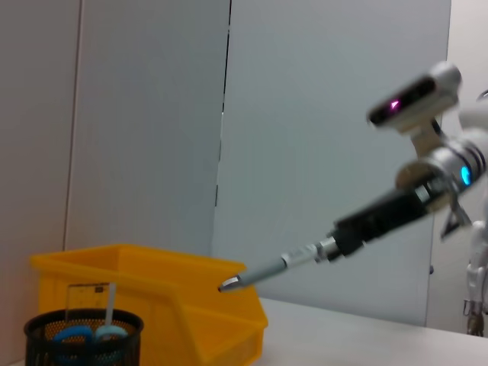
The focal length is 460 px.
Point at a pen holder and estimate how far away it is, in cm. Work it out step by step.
Position in the image: (58, 342)
Endpoints: (27, 337), (139, 337)
Span in the image = 139 - 27 = 112 px
Real span ≈ 7.5 cm
Distance from the camera = focal length * real span / span in the image = 460 * 7.5 / 112 = 30.8 cm
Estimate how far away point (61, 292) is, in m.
0.476
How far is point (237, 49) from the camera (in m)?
0.915
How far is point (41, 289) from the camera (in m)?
0.490
